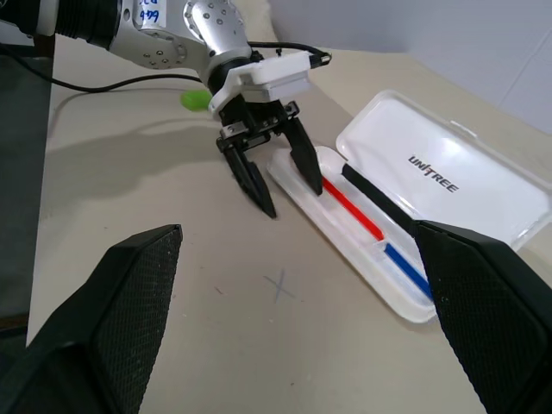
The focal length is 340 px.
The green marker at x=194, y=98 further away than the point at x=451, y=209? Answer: Yes.
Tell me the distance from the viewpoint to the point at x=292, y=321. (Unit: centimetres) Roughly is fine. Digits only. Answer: 22
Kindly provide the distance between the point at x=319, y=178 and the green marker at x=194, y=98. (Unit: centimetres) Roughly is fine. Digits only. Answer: 19
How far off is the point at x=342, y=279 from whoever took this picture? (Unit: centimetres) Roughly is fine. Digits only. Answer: 26
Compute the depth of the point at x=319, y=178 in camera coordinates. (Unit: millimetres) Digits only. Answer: 324
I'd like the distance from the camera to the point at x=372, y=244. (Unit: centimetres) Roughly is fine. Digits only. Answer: 28
